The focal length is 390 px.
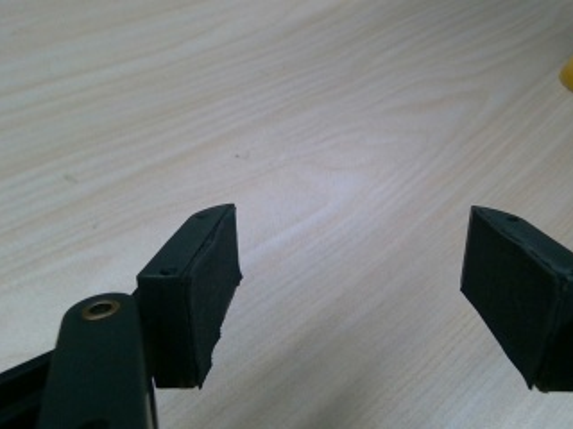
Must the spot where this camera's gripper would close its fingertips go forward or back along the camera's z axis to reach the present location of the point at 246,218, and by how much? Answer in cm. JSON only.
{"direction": "forward", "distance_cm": 4.9}

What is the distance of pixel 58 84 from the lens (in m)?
0.20

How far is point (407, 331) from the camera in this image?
0.14m

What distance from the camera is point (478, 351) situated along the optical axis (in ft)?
0.43

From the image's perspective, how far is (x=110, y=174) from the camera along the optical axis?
17.2 centimetres

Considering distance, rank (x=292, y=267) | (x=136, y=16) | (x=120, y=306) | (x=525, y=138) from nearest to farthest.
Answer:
(x=120, y=306), (x=292, y=267), (x=525, y=138), (x=136, y=16)

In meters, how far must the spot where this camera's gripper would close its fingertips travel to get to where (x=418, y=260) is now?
0.05

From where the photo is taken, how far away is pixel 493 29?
256mm

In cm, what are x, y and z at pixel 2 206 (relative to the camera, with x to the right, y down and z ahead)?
(-11.1, -0.3, 16.2)

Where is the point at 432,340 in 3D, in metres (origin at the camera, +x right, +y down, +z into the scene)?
(0.052, 0.045, 0.135)

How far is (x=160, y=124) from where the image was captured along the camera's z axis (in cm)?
19.1

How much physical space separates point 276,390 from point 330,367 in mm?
19

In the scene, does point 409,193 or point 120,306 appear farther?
point 409,193

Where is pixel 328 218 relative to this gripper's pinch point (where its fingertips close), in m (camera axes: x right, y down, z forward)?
(-0.001, -0.006, 0.050)

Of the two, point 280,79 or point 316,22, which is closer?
point 280,79

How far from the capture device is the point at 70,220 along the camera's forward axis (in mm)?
159

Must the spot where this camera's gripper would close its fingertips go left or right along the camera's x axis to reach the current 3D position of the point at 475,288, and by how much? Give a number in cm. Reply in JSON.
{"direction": "right", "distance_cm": 2.8}

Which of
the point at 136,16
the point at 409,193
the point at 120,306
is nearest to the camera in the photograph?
the point at 120,306

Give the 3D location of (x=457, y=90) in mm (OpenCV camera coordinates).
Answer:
(99, -72, 215)

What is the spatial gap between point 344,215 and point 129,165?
0.10 metres

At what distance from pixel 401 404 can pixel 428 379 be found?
0.042 ft

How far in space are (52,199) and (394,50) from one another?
20.0 centimetres

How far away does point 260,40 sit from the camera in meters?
0.23

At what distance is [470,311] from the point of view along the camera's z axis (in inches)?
5.53

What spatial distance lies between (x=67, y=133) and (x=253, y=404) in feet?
0.48

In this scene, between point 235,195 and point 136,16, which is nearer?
point 235,195

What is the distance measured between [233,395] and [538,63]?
0.26m
